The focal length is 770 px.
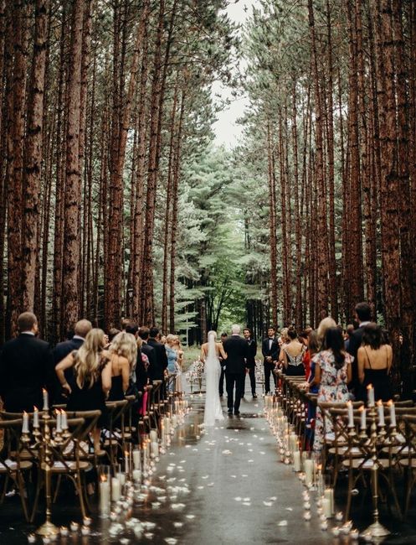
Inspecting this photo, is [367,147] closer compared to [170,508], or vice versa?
[170,508]

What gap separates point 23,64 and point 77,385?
8064mm

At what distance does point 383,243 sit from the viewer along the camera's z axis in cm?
1284

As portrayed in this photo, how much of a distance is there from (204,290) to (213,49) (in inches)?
1545

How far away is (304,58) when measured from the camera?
33.7 meters

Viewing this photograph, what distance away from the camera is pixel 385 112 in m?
13.6

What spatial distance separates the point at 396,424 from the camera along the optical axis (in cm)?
794

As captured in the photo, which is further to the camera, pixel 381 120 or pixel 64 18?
pixel 64 18

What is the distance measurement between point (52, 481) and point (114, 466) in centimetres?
97

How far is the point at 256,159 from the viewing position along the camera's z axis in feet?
153

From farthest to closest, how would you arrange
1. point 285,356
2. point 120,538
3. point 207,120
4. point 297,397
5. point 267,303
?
point 267,303 > point 207,120 > point 285,356 > point 297,397 > point 120,538

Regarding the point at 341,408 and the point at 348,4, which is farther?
the point at 348,4

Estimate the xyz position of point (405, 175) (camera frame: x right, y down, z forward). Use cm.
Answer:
(343, -168, 1336)

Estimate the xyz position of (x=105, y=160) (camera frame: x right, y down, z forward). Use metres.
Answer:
(-4.49, -4.87, 33.53)

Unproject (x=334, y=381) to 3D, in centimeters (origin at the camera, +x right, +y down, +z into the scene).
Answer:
(161, 139, 980)

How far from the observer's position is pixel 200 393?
26281mm

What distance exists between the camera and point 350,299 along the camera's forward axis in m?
24.9

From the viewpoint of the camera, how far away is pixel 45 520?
7855 mm

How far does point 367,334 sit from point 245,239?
60.9m

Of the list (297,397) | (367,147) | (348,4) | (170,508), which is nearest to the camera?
(170,508)

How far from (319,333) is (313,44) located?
16.9 metres

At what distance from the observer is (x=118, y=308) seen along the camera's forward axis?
70.7 ft

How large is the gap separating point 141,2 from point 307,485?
64.5 feet
